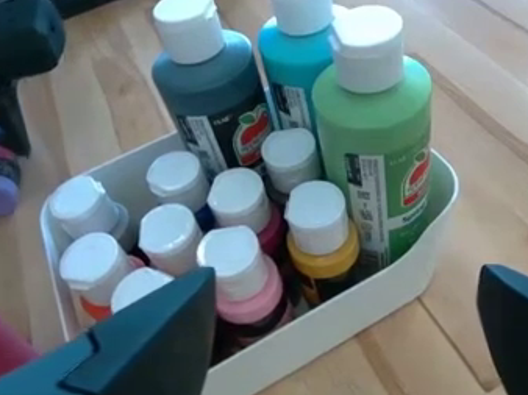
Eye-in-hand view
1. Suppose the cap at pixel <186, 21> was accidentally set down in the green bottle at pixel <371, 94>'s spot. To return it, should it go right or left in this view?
left
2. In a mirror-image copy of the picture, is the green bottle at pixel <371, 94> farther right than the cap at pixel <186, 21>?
no
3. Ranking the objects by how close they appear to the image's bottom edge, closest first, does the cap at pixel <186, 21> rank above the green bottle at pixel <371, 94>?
no
